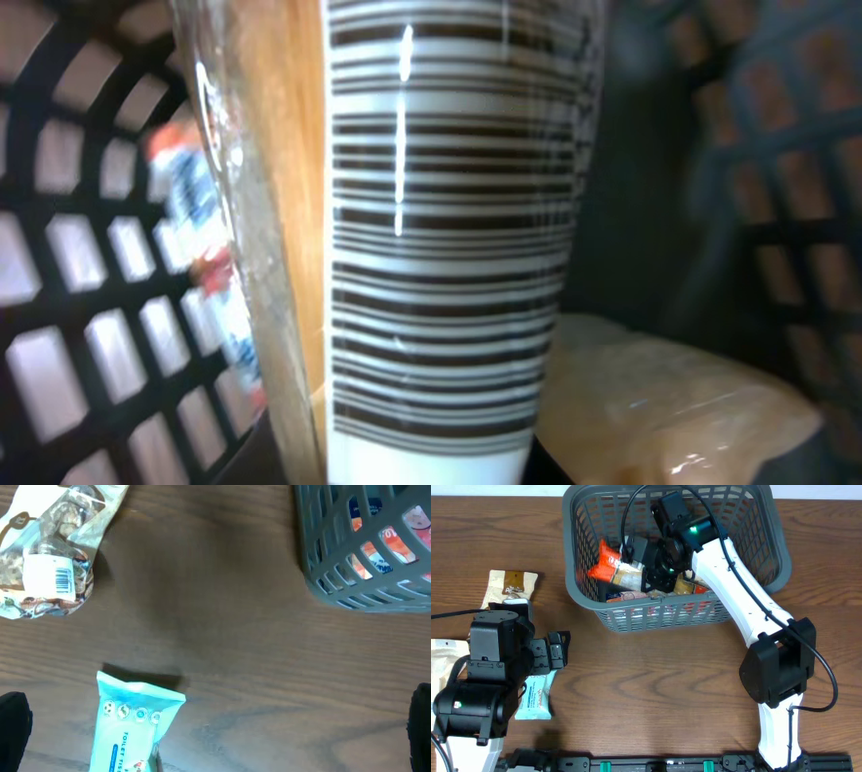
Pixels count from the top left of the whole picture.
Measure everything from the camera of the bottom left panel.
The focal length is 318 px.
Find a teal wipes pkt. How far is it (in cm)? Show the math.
Position in the image: (134, 730)
Edges: (97, 723), (168, 728)
Span in the image = √((168 − 97)² + (728 − 723)²) = 71 px
Actual span ≈ 6.2 cm
Distance from the camera = focal length × actual span / span in the image = 318 × 6.2 / 71 = 27.8 cm
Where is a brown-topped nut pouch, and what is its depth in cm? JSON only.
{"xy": [56, 531], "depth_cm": 30.4}
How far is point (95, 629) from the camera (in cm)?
32.1
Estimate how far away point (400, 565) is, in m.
0.175
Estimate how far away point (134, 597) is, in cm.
32.8
